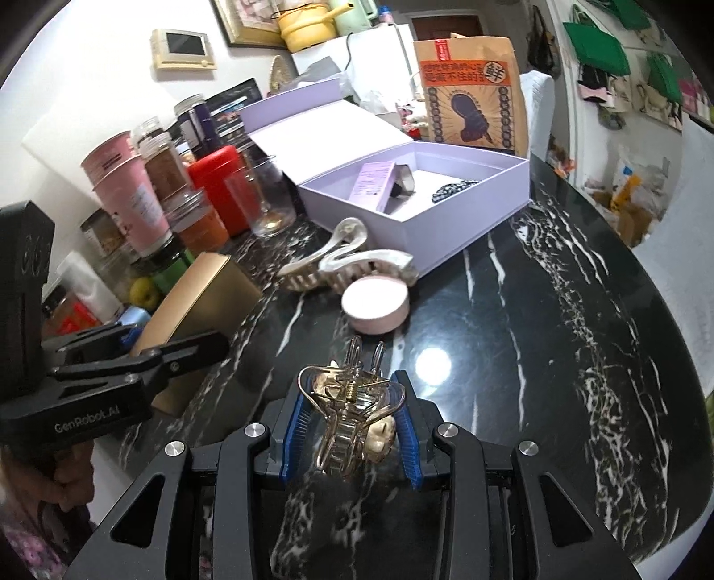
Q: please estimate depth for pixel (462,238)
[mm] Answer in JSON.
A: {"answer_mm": 243}
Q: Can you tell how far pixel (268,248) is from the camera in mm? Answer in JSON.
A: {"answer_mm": 369}
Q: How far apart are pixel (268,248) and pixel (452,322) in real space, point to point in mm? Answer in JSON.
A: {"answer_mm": 275}
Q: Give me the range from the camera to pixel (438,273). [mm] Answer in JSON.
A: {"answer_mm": 236}
